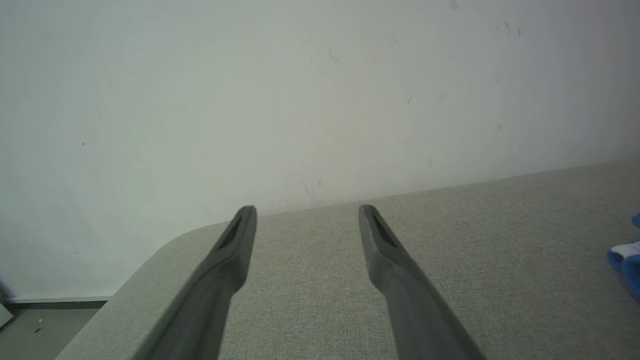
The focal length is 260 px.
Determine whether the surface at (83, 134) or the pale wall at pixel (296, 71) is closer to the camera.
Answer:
pale wall at pixel (296, 71)
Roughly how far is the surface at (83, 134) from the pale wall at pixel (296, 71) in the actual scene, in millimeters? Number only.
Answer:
468
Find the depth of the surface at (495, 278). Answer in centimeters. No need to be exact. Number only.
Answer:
22
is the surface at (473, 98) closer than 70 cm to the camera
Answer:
yes
